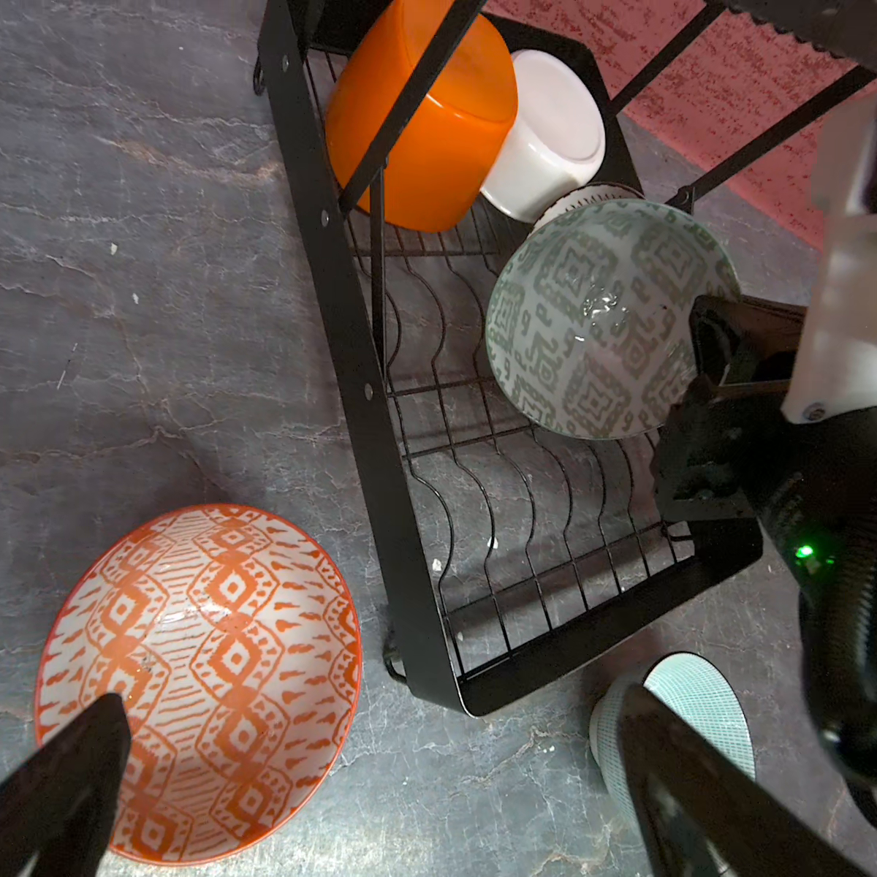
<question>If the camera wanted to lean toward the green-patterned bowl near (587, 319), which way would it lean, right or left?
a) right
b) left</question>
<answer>a)</answer>
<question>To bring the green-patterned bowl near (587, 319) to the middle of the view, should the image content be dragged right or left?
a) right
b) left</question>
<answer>b)</answer>
